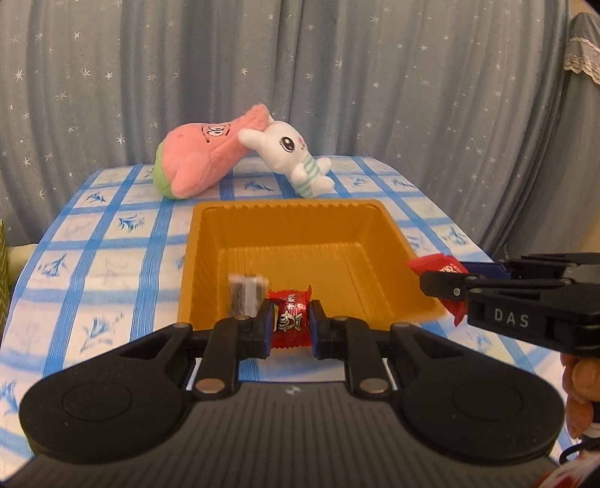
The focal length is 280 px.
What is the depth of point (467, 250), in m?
0.44
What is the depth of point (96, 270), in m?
0.33
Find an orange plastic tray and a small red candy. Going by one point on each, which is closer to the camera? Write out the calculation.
Orange plastic tray: at (379, 222), depth ≈ 38.8 cm
Small red candy: at (291, 319), depth ≈ 14.2 cm
Compare the depths: 14.2 < 38.8
Closer: small red candy
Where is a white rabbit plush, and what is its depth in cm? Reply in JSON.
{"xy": [293, 154], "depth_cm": 46.4}
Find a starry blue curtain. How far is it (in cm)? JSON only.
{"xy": [338, 75], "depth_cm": 59.6}
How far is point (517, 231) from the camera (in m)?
1.06
